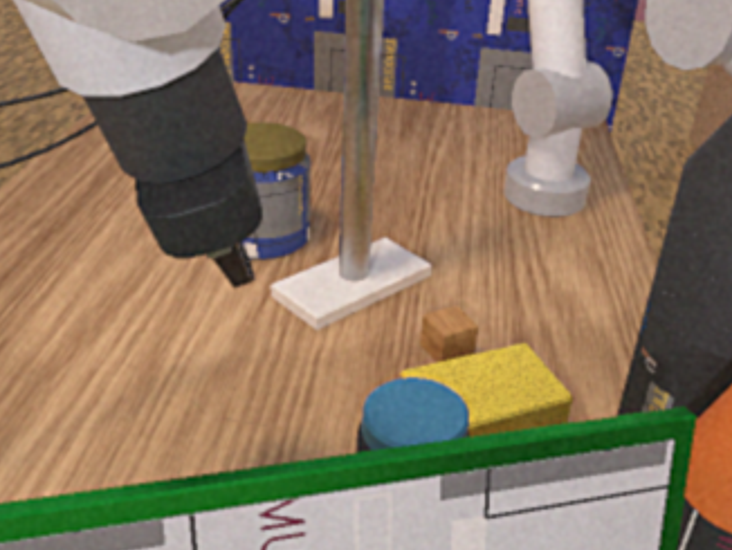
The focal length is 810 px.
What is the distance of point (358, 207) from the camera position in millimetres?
653

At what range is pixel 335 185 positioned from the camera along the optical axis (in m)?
0.88

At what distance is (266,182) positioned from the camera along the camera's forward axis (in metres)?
0.69

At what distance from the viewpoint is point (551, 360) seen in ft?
2.08

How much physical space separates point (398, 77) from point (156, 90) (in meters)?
0.80

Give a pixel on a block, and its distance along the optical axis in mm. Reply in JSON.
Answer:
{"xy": [447, 335], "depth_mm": 606}

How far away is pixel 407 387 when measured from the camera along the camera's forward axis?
457mm

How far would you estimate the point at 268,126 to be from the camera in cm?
74.1

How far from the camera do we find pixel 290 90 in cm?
111.2

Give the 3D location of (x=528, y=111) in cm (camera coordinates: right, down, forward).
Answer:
(16.6, -16.7, 80.2)

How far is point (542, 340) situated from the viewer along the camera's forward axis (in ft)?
2.15

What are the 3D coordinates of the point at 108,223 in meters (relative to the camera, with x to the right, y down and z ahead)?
(-0.241, -0.050, 0.787)
